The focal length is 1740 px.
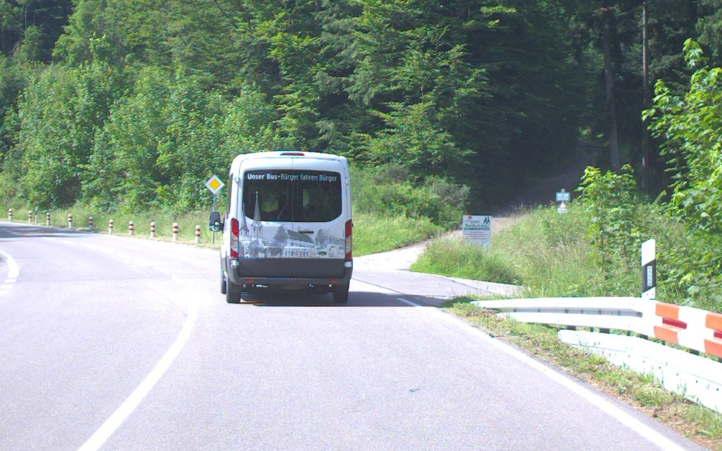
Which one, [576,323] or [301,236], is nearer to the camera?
[576,323]

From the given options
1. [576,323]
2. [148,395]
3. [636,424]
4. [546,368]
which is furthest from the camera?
[576,323]

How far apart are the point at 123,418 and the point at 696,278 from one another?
11.5m

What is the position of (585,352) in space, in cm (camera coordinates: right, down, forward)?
(231, 130, 1784)

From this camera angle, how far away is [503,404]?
1355 centimetres

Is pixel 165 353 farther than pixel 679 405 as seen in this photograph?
Yes

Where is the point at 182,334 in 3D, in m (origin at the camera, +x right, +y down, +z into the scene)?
(-2.12, 1.29, 20.60)

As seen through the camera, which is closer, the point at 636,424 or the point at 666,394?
the point at 636,424

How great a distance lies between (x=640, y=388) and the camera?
46.7ft

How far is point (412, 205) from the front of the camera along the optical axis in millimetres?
77209

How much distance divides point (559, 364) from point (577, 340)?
249cm

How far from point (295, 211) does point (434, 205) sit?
51132 mm

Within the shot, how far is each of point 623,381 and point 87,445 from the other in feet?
18.0

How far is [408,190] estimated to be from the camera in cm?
7792

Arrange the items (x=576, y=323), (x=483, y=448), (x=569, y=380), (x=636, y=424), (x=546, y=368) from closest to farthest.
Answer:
(x=483, y=448), (x=636, y=424), (x=569, y=380), (x=546, y=368), (x=576, y=323)

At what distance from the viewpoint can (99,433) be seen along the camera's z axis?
1188cm

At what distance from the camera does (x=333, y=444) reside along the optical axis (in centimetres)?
1125

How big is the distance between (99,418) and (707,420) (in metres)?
4.35

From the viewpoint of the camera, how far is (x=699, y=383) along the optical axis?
13.5 metres

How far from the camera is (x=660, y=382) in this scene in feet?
48.2

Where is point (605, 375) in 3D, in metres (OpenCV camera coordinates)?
(2.22, 1.35, 15.73)

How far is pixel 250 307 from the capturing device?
2629cm

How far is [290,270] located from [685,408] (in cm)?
1414
